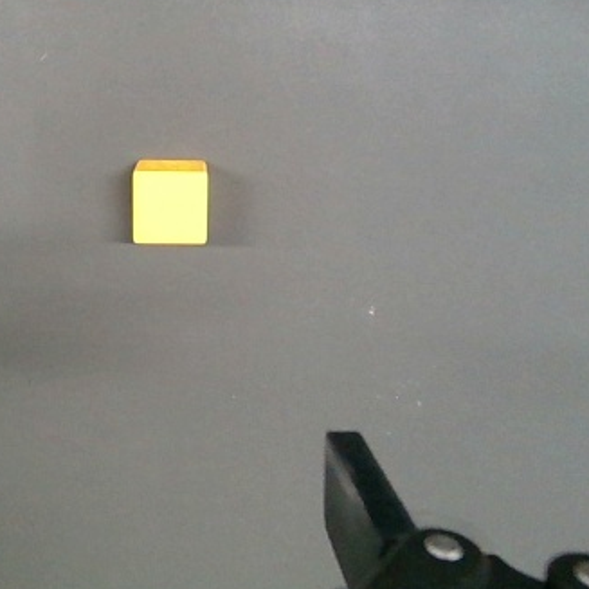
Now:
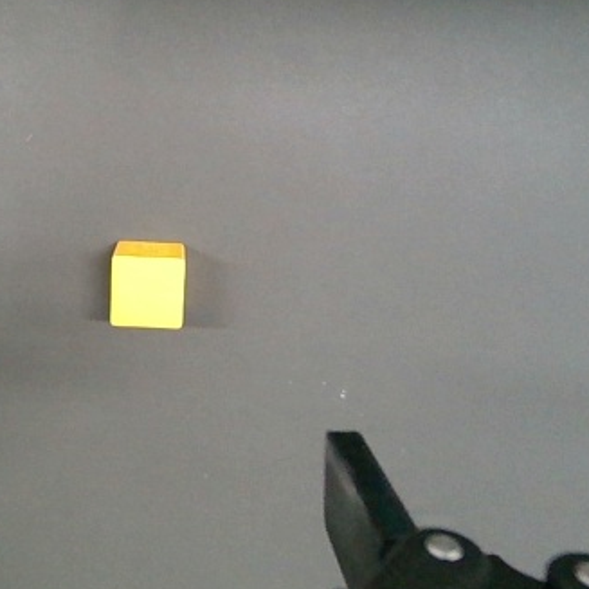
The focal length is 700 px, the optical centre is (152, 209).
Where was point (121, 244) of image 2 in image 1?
[142, 162]
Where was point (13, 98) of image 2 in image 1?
[26, 16]
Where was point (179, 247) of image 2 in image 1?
[200, 164]
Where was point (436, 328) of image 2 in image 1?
[467, 240]
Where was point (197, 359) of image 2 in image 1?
[222, 279]
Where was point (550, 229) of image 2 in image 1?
[584, 134]
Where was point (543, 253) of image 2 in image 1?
[577, 158]
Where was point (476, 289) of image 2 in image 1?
[507, 198]
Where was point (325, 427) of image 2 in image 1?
[354, 345]
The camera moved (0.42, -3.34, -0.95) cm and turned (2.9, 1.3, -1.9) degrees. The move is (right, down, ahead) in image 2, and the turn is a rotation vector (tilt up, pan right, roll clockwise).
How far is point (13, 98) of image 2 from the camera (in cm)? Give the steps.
In image 1: (26, 16)
Lens distortion: small
With the camera's turn undone = (26, 16) rotated by (-2.9, -1.3, 1.9) degrees = (17, 49)
Parallax in y = 49 - 98 = -49 px
Pixels from centre = 49 - 209 = -160 px
Depth = (focal length · move down - pixels from centre · move ahead) / parallax = (700 · (-3.34) - (-160) · (-0.95)) / (-49) = (-2338 - 152) / (-49) = -2490 / (-49) = 50.8 cm
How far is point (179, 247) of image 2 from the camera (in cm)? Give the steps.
In image 1: (200, 164)
Lens distortion: small
With the camera's turn undone = (200, 164) rotated by (-2.9, -1.3, 1.9) degrees = (185, 201)
Parallax in y = 201 - 247 = -46 px
Pixels from centre = 201 - 209 = -8 px
Depth = (focal length · move down - pixels from centre · move ahead) / parallax = (700 · (-3.34) - (-8) · (-0.95)) / (-46) = (-2338 - 7.6) / (-46) = -2345.6 / (-46) = 51.0 cm
